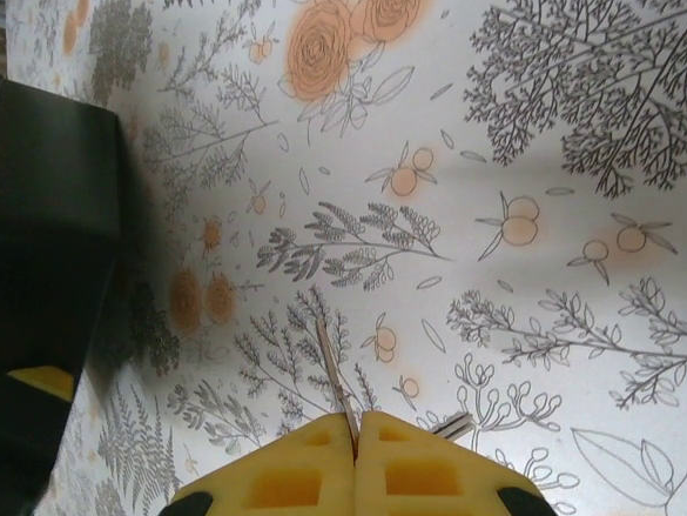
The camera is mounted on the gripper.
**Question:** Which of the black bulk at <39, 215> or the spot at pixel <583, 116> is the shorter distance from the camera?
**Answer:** spot at pixel <583, 116>

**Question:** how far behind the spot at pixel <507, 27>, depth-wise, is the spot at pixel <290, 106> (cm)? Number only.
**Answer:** 7.3

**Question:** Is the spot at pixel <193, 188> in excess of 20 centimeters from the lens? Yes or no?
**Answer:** Yes

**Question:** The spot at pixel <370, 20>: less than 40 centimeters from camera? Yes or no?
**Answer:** Yes

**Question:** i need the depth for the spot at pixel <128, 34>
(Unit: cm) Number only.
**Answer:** 34.1

